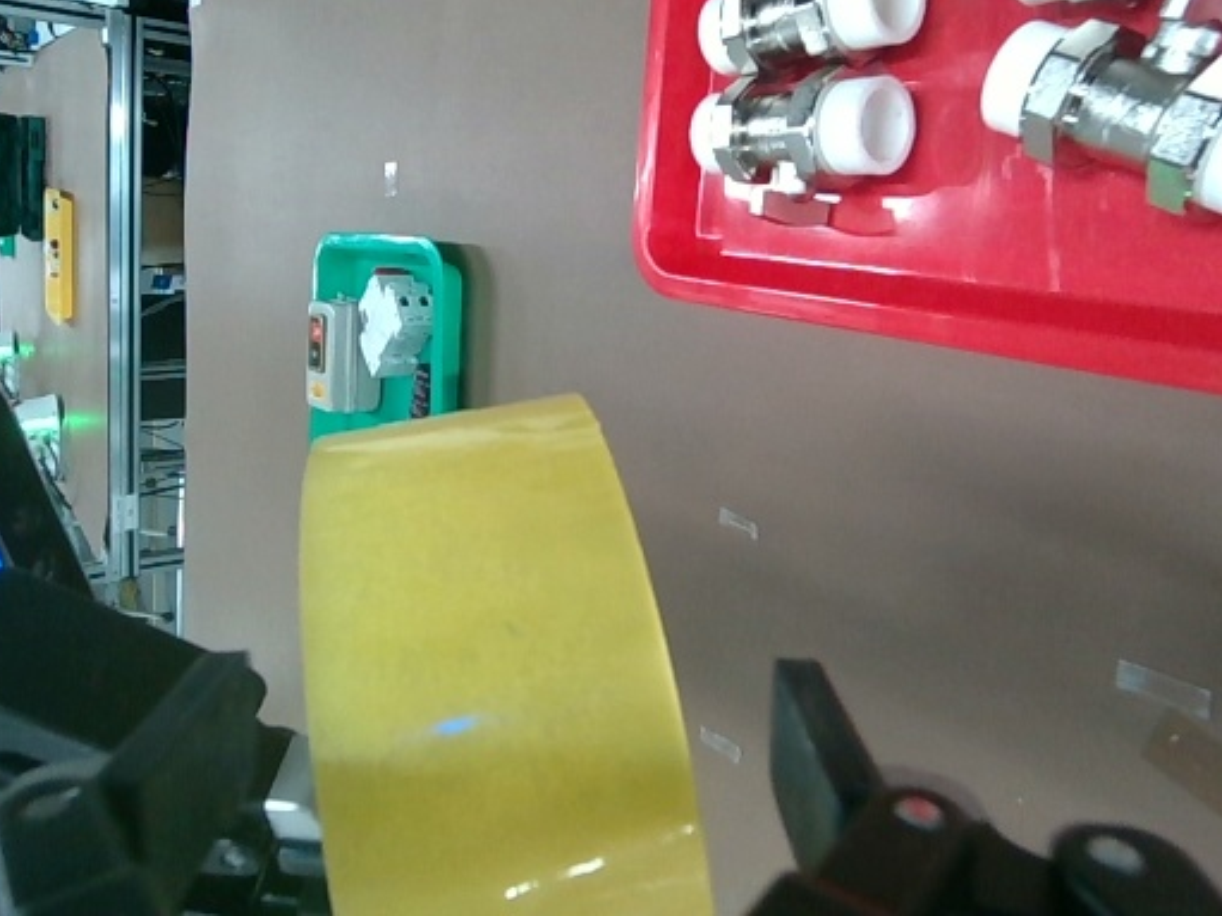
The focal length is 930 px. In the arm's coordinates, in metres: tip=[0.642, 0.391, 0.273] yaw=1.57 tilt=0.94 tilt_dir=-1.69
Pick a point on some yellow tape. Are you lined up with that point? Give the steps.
Yellow tape: pixel (498, 747)
Going straight down, the gripper lands at: (1167, 493)
Offset right in the picture ≈ 0.022 m (measured parallel to the ground, though from here the point appears left of the landing spot)
Offset up in the picture ≈ 0.002 m
Picture right, in the arm's axes = (cos(yaw), sin(yaw)) = (cos(1.57), sin(1.57)) = (0.001, 1.000)
Picture up, in the arm's axes = (-sin(yaw), cos(yaw)) = (-1.000, 0.001)
Move = offset right · picture right + offset up · picture up = 0.022 · (0.001, 1.000) + 0.002 · (-1.000, 0.001) = (-0.002, 0.022) m
Target = tip + move = (0.642, 0.391) + (-0.002, 0.022) = (0.640, 0.413) m
Length of the move = √((-0.002)² + 0.022²) = 0.022 m
Lined up (within 0.02 m)? 0.022 ≥ 0.02, so no
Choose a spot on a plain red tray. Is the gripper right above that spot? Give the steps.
Plain red tray: pixel (988, 252)
Going straight down, the gripper lands at: (1167, 493)
Offset right in the picture ≈ -0.065 m
Offset up in the picture ≈ 0.091 m
Picture right, in the arm's axes = (cos(yaw), sin(yaw)) = (cos(1.57), sin(1.57)) = (0.001, 1.000)
Picture up, in the arm's axes = (-sin(yaw), cos(yaw)) = (-1.000, 0.001)
Move = offset right · picture right + offset up · picture up = -0.065 · (0.001, 1.000) + 0.091 · (-1.000, 0.001) = (-0.091, -0.065) m
Target = tip + move = (0.642, 0.391) + (-0.091, -0.065) = (0.551, 0.326) m
Length of the move = √((-0.091)² + (-0.065)²) = 0.112 m
Lined up (within 0.02 m)? 0.112 ≥ 0.02, so no
